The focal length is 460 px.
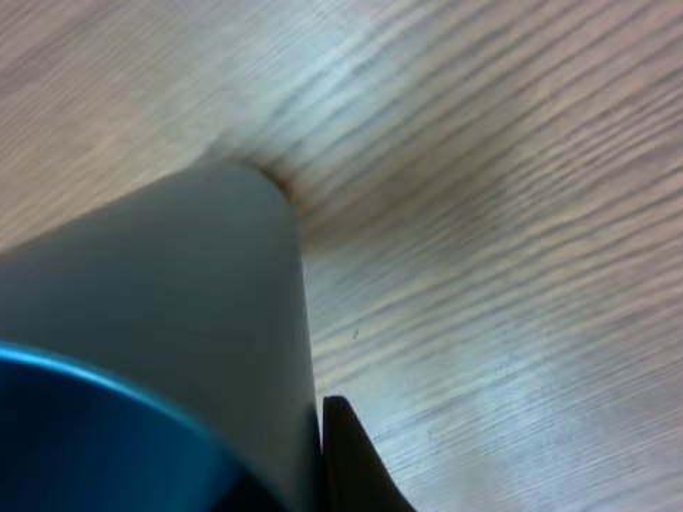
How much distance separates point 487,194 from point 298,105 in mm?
104

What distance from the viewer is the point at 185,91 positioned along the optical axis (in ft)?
0.752

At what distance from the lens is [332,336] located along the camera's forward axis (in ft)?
0.859

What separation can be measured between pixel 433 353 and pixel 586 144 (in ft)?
0.427

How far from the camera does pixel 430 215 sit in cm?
24.0

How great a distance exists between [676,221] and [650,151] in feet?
0.122

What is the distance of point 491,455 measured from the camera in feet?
0.907

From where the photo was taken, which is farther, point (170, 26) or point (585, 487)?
point (585, 487)

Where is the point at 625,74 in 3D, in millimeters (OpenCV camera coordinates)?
(128, -82, 217)

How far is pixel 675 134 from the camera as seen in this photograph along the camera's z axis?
223 millimetres

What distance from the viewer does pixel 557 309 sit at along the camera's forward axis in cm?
24.9

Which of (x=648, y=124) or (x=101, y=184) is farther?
(x=101, y=184)

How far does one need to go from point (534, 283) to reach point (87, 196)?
0.246 m

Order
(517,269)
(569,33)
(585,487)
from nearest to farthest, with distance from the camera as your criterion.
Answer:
(569,33) → (517,269) → (585,487)

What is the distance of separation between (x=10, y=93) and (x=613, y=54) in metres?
0.301

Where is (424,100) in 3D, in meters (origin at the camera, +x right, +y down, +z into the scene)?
(0.040, -0.075, 0.224)

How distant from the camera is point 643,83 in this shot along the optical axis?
0.217 m

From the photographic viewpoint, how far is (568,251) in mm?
241

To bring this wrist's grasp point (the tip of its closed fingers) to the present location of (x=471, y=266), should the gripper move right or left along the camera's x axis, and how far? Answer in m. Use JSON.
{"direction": "right", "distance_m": 0.074}

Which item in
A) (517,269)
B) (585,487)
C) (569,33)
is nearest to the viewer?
(569,33)

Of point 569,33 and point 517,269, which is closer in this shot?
point 569,33

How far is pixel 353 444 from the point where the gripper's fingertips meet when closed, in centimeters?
2.6

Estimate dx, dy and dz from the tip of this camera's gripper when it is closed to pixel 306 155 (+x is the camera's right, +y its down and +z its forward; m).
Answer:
(-0.011, -0.086, 0.140)

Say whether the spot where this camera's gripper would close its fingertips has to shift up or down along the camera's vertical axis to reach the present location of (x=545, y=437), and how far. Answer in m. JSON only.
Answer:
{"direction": "down", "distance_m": 0.069}

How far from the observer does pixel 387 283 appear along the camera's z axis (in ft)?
0.824

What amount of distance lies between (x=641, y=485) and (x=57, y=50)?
400 millimetres

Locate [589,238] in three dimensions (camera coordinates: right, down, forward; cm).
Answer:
(12.3, -0.9, 23.8)
